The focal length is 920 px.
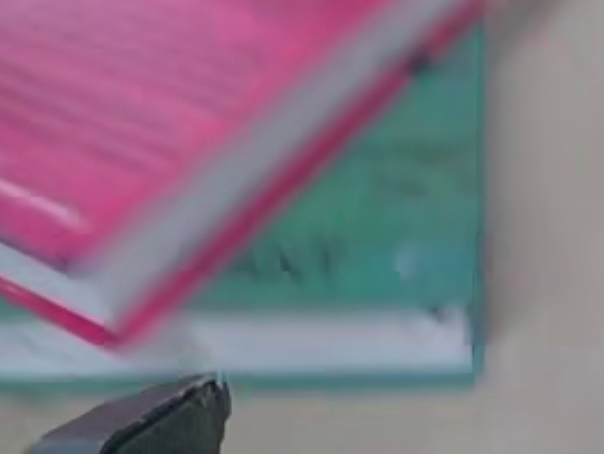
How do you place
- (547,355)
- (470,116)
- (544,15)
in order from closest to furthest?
(547,355)
(470,116)
(544,15)

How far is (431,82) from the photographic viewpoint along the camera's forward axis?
0.284 m

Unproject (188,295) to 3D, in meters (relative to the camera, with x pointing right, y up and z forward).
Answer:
(-0.028, -0.018, 0.238)

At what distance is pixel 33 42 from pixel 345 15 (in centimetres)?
9.0

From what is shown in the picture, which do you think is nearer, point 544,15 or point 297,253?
point 297,253

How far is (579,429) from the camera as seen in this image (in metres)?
0.201

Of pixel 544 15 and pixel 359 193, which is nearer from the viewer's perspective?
pixel 359 193

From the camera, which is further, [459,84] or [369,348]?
[459,84]

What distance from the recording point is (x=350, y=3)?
10.66 inches

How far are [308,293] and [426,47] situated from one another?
0.097m

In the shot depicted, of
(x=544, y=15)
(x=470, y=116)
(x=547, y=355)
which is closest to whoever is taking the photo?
(x=547, y=355)

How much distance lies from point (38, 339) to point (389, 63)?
0.124 meters

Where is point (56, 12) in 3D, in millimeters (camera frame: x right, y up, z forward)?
(-71, 63, 293)

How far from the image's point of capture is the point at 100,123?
0.814ft

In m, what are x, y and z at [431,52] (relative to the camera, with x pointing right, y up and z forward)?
(0.041, 0.055, 0.290)

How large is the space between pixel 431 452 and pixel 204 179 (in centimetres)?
8.5

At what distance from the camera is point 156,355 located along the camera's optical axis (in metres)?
0.246

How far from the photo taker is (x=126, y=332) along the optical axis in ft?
0.747

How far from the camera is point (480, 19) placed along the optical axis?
0.304m

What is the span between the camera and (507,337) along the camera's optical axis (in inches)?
9.00

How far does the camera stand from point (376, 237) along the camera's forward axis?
0.243 meters

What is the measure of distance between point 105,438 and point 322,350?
0.159 meters

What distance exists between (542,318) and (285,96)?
0.287ft
